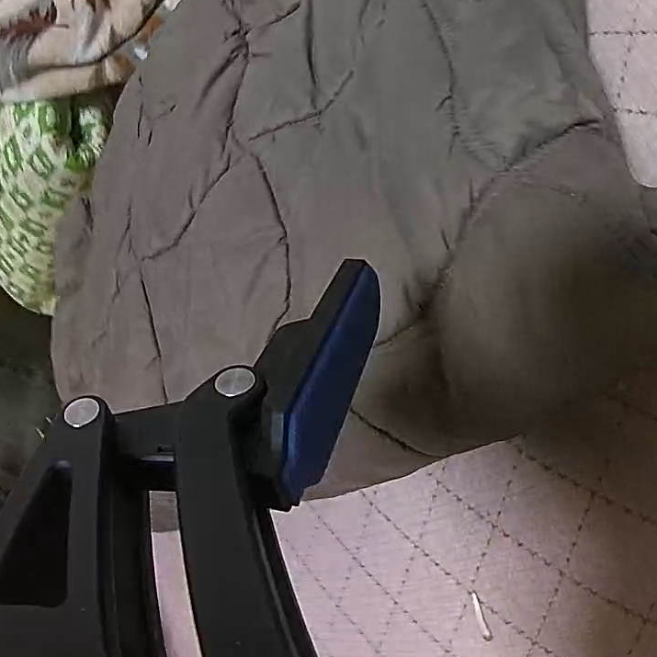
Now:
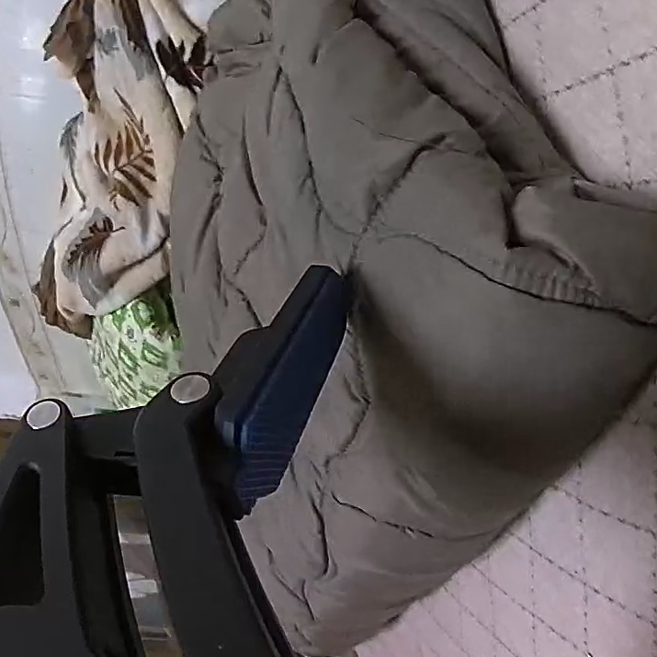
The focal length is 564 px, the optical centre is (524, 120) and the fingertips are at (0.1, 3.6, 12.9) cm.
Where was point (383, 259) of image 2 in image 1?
[524, 198]
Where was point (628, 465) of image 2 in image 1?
[586, 430]
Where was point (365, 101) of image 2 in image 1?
[532, 56]
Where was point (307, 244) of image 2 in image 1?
[407, 153]
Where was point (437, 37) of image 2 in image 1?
[562, 21]
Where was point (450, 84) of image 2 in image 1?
[579, 73]
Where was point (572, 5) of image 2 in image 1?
out of view
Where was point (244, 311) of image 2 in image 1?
[258, 184]
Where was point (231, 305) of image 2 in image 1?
[236, 167]
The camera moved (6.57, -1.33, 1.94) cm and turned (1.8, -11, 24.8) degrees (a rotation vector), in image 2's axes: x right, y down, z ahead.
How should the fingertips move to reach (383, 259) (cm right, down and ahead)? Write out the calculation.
Same point in image 1: (524, 198)
Lens distortion: small
Without the rotation = (524, 198) rotated by (-1.8, 11, -24.8) degrees = (668, 187)
Disparity in x = 668 − 383 = 285 px
Pixels from centre = 668 − 524 = 144 px
Depth = (focal length × move right − pixels from centre × move ahead) ÷ disparity = (564 × 6.57 − 144 × 1.94) ÷ 285 = (3705.48 − 279.36) ÷ 285 = 3426.12 ÷ 285 = 12.0 cm
Right of the camera ≈ -3.1 cm
Down from the camera ≈ 3.1 cm
Offset = (right, down, depth) − fingertips = (-3.1, 3.1, 12.0) − (0.1, 3.6, 12.9) = (-3.2, -0.5, -0.9) cm
Would the fingertips close on that exact spot? maybe
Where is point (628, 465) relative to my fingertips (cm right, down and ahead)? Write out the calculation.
Same point in image 1: (586, 430)
Lens distortion: noticeable, but triangulation still works here
Without the rotation = (586, 430) rotated by (-1.8, 11, -24.8) degrees = (840, 390)
Disparity in x = 840 − 628 = 212 px
Pixels from centre = 840 − 524 = 316 px
Depth = (focal length × move right − pixels from centre × move ahead) ÷ disparity = (564 × 6.57 − 316 × 1.94) ÷ 212 = (3705.48 − 613.04) ÷ 212 = 3092.44 ÷ 212 = 14.6 cm
Right of the camera ≈ 3.2 cm
Down from the camera ≈ 10.5 cm
Offset = (right, down, depth) − fingertips = (3.2, 10.5, 14.6) − (0.1, 3.6, 12.9) = (3.1, 6.9, 1.7) cm
Would the fingertips close on that exact spot? no
